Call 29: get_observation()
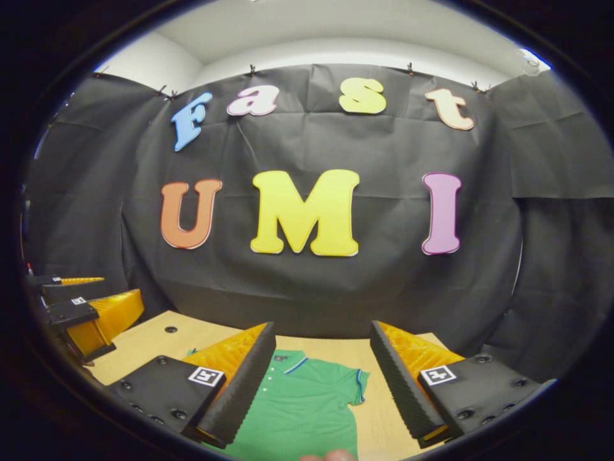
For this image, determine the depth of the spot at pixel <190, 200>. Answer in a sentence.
From the lens, the spot at pixel <190, 200> is about 71 centimeters away.
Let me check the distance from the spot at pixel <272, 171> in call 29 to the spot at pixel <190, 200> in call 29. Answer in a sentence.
Measured point to point, the spot at pixel <272, 171> in call 29 and the spot at pixel <190, 200> in call 29 are 35 centimeters apart.
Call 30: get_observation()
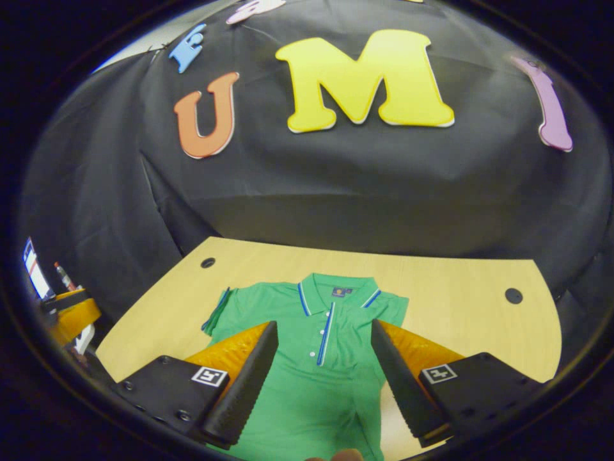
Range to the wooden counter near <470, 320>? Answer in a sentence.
The distance between the camera and the wooden counter near <470, 320> comes out to 26 centimeters.
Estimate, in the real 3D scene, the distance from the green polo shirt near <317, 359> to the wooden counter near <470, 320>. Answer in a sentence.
The wooden counter near <470, 320> lies at a distance from the green polo shirt near <317, 359> of about 30 centimeters.
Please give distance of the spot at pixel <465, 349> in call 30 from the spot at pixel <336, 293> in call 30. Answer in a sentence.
Between the spot at pixel <465, 349> in call 30 and the spot at pixel <336, 293> in call 30, the distance is 30 centimeters.
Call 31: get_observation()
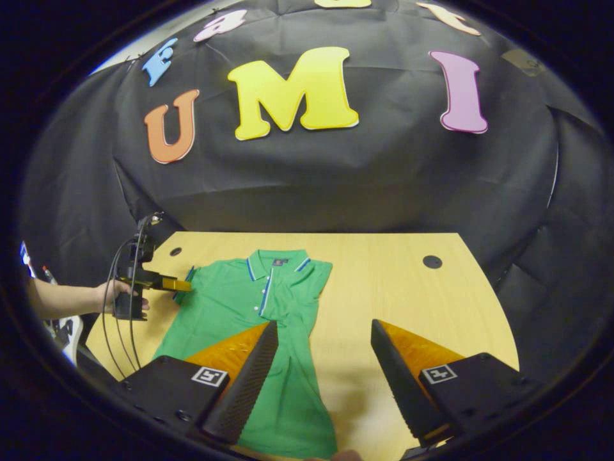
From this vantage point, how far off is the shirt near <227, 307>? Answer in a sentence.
The shirt near <227, 307> has a depth from the camera of 40 centimeters.
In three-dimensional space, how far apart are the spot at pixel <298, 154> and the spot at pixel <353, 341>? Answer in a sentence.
The spot at pixel <298, 154> and the spot at pixel <353, 341> are 51 centimeters apart.
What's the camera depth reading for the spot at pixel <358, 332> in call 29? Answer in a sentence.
The camera sees the spot at pixel <358, 332> in call 29 at a depth of 63 centimeters.
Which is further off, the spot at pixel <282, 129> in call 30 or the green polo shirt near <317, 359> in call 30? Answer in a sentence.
Of the spot at pixel <282, 129> in call 30 and the green polo shirt near <317, 359> in call 30, the one sitting further away is the spot at pixel <282, 129> in call 30.
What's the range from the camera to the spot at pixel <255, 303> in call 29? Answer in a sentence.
The distance between the camera and the spot at pixel <255, 303> in call 29 comes out to 67 centimeters.
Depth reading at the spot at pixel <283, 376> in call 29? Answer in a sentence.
Looking through the camera, the spot at pixel <283, 376> in call 29 is about 41 centimeters away.
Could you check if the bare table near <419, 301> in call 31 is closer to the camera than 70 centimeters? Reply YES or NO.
YES
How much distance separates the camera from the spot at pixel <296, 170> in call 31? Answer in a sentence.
The spot at pixel <296, 170> in call 31 lies at roughly 55 centimeters from the camera.
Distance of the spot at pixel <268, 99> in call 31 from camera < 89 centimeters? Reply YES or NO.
YES
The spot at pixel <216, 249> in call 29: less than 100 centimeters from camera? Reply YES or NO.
YES
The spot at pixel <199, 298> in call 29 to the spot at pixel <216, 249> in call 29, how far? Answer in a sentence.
The distance of the spot at pixel <199, 298> in call 29 from the spot at pixel <216, 249> in call 29 is about 25 centimeters.
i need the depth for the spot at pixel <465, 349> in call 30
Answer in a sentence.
The camera depth at the spot at pixel <465, 349> in call 30 is 21 centimeters.
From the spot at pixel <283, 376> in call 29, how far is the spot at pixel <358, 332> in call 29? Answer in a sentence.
The distance from the spot at pixel <283, 376> in call 29 to the spot at pixel <358, 332> in call 29 is 33 centimeters.
